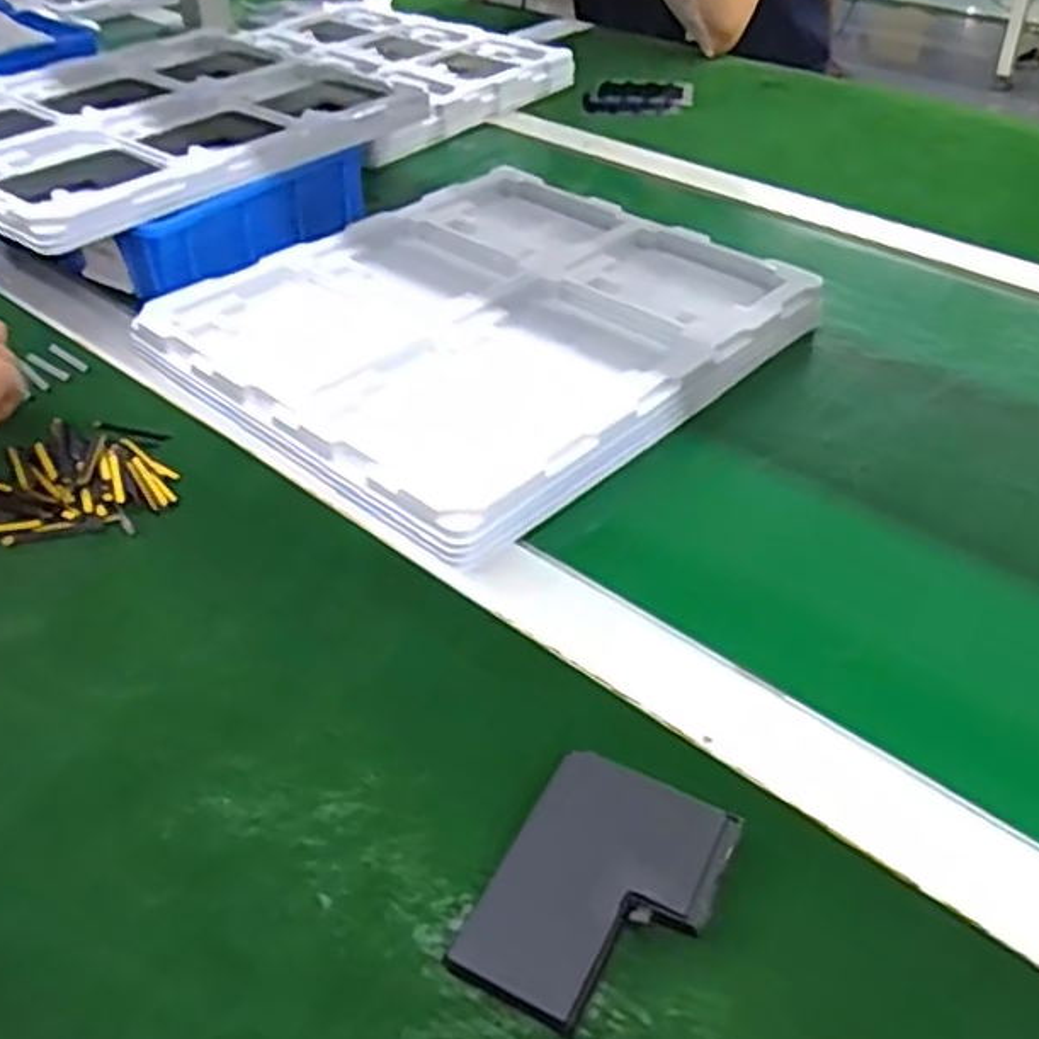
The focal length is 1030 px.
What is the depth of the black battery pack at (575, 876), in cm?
33.7
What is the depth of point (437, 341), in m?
0.589
